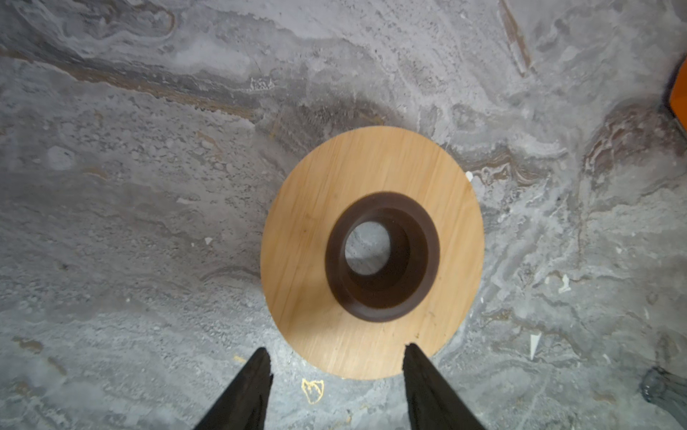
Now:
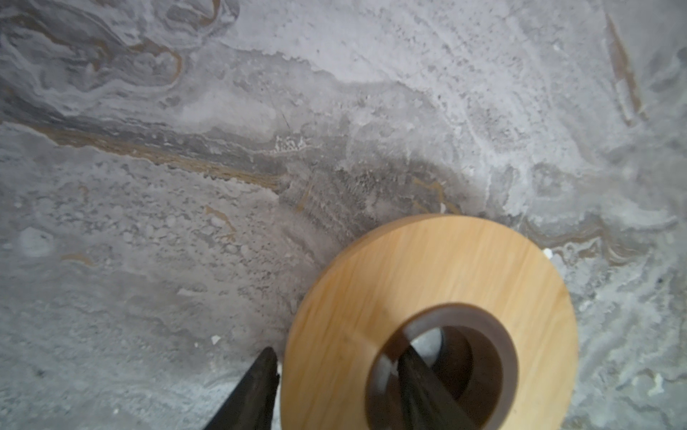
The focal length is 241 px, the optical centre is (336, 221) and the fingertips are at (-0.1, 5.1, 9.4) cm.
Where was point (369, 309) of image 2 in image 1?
[324, 193]
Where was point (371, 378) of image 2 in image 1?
[329, 247]
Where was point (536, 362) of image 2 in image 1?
[453, 240]
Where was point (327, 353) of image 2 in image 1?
[294, 227]
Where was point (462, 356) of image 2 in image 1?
[403, 248]
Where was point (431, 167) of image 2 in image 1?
[373, 105]
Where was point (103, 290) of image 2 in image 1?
[116, 198]
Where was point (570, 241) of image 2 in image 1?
[485, 166]
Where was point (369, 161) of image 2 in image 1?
[324, 99]
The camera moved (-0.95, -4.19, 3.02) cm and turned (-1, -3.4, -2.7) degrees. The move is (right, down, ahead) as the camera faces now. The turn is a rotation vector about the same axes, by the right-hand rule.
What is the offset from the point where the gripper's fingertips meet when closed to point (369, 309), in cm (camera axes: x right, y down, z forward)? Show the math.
Same point in image 1: (324, 193)
Lens distortion: small
Corrected for the turn = (324, 193) rotated by (1, 3.4, 2.7) degrees = (340, 189)
Shift in y = 189 - 309 = -120 px
Pixels from centre = 189 - 221 = -32 px
Depth = (focal length * move down - pixels from centre * move ahead) / shift = (241 * (-4.19) - (-32) * 3.02) / (-120) = (-1009.79 - (-96.64)) / (-120) = -913.15 / (-120) = 7.6 cm
Right of the camera: about 1.1 cm
Down from the camera: about 2.6 cm
Offset = (right, down, depth) - fingertips = (1.1, 2.6, 7.6) - (-0.1, 5.1, 9.4) = (1.2, -2.5, -1.8) cm
Between the fingers? no
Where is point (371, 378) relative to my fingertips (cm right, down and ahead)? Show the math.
Same point in image 1: (329, 247)
Lens distortion: small
Corrected for the turn = (329, 247) rotated by (1, 3.4, 2.7) degrees = (342, 243)
Shift in y = 243 - 378 = -135 px
Pixels from centre = 243 - 221 = 22 px
Depth = (focal length * move down - pixels from centre * move ahead) / shift = (241 * (-4.19) - 22 * 3.02) / (-135) = (-1009.79 - 66.44) / (-135) = -1076.23 / (-135) = 8.0 cm
Right of the camera: about 1.2 cm
Down from the camera: about 4.9 cm
Offset = (right, down, depth) - fingertips = (1.2, 4.9, 8.0) - (-0.1, 5.1, 9.4) = (1.3, -0.2, -1.4) cm
Between the fingers? yes
